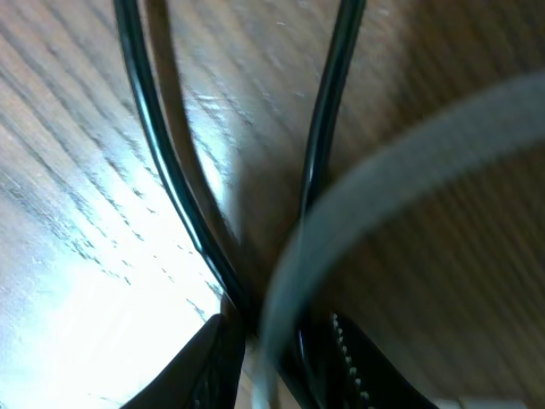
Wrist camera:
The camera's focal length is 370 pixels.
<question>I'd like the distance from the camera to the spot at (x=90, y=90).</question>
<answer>Approx. 3.2 inches</answer>
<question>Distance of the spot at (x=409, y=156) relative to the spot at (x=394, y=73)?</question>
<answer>Approx. 0.7 inches</answer>
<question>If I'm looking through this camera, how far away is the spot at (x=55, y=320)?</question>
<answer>Approx. 4.0 inches</answer>
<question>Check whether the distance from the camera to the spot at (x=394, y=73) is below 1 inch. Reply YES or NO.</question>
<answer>NO</answer>
